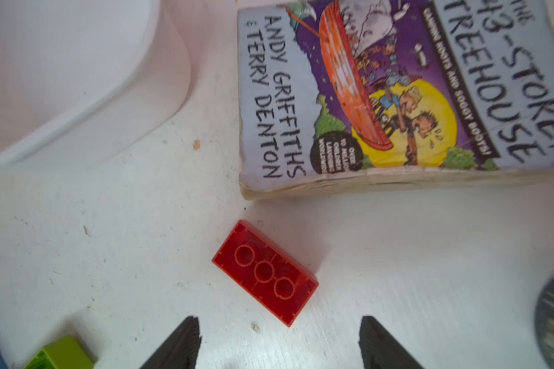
fingertip plane to the upturned red brick at pixel 265,272: 5.0 cm.
forward distance from the fingertips along the approach axis to the paperback book at pixel 402,87: 9.3 cm.
the paperback book at pixel 402,87 offset from gripper (L/R): Right 8.0 cm.
Aim at the paperback book at pixel 402,87 image vertical direction: Up.
end effector lateral offset to the upturned red brick at pixel 265,272: Left 0.7 cm.
